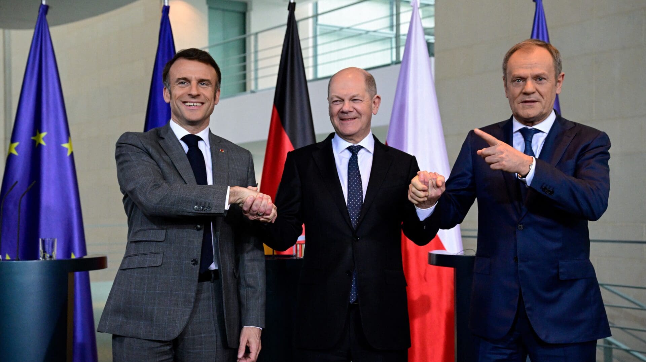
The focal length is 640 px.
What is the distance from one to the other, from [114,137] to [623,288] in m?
8.40

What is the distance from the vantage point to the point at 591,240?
16.7 ft

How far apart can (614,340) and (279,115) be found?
2.93 metres

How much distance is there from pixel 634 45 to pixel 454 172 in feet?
12.0

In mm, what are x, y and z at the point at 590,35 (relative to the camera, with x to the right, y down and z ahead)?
(2294, -1250, 5457)

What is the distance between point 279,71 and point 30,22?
2.94 meters

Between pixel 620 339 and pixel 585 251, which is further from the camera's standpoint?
pixel 620 339

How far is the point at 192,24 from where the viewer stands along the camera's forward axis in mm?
11320

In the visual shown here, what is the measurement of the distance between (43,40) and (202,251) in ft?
10.6

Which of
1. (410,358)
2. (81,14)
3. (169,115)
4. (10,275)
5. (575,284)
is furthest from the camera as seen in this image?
(81,14)

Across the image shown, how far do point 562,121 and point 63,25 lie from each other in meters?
11.5

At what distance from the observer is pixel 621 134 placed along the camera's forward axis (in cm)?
524

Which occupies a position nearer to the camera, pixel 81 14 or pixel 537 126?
pixel 537 126

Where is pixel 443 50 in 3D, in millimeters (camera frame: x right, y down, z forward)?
(1290, -1391, 6812)

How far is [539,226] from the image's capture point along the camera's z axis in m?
2.04

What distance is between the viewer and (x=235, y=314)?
2.29 m

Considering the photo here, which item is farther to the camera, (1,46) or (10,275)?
(1,46)

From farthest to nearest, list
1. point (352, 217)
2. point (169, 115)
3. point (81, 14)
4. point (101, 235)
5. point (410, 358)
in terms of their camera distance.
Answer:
point (101, 235) > point (81, 14) > point (169, 115) > point (410, 358) > point (352, 217)

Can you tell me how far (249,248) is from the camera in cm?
240

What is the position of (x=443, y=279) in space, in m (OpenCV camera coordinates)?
(0.75, 0.61, 3.93)

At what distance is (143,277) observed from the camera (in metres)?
2.16

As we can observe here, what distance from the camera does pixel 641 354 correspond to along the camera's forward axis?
5.10 m

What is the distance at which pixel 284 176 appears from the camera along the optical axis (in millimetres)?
2578
